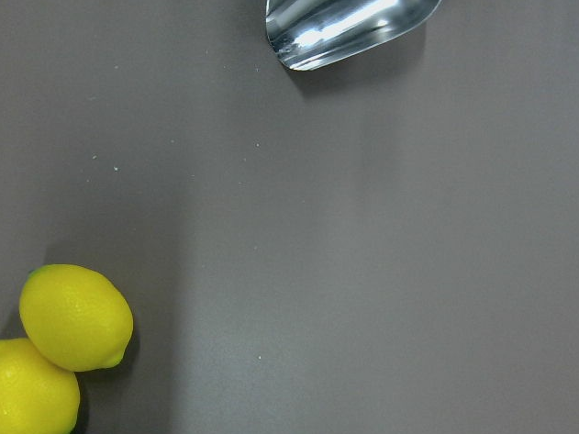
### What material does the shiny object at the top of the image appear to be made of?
It appears to be made of polished metal.

### Give the depth of the point at <290, 396> relative to the camera. In m, please. No need to be exact. Return JSON.
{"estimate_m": 0.37}

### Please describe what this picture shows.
Two yellow lemons, one of them cut off by the image edge, lie at the lower left of a plain grey surface, with a shiny silver scoop-like object partly visible at the top.

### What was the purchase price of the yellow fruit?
The photo cannot show that.

